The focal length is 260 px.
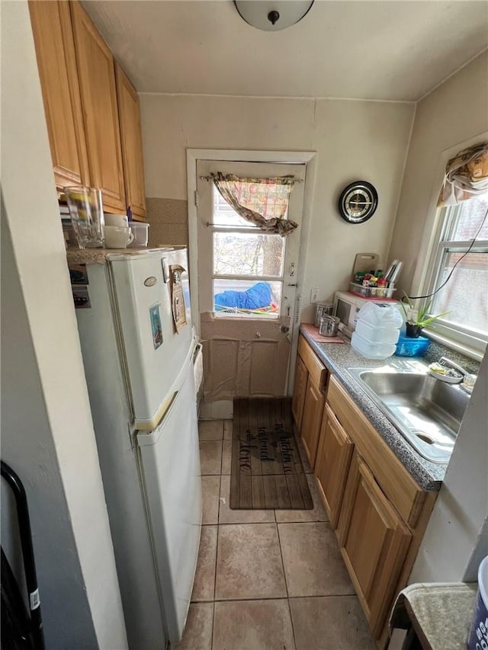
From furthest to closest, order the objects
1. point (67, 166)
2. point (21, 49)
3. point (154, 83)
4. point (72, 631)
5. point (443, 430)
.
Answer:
point (154, 83), point (443, 430), point (67, 166), point (72, 631), point (21, 49)

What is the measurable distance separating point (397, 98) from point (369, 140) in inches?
10.5

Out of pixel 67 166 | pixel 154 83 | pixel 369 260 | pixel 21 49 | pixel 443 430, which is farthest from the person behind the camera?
pixel 369 260

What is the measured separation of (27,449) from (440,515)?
1.06 metres

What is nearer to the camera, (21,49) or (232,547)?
(21,49)

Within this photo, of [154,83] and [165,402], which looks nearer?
[165,402]

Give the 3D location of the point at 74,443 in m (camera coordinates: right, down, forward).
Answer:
(-0.39, 0.27, 0.60)

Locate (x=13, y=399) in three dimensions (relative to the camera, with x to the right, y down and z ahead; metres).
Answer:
(-0.45, 0.14, 0.50)

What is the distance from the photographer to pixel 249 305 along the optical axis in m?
2.15

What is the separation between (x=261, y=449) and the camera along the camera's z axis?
205 centimetres

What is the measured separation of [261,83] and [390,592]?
2564mm

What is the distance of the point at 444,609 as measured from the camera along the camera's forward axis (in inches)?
22.6

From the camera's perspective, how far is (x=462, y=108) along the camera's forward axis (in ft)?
4.62

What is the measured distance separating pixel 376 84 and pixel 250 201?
0.99 meters

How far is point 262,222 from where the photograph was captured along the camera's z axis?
190cm

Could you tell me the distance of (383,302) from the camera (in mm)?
1668

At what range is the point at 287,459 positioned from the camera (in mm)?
1970

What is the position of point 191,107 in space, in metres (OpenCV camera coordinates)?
(-0.35, -1.47, 1.76)

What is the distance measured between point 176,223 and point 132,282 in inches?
57.9

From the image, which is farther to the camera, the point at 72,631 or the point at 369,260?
the point at 369,260

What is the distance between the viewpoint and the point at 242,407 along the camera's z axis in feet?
7.68

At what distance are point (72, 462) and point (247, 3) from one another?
1.69 m

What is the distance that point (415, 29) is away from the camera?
1.15 meters
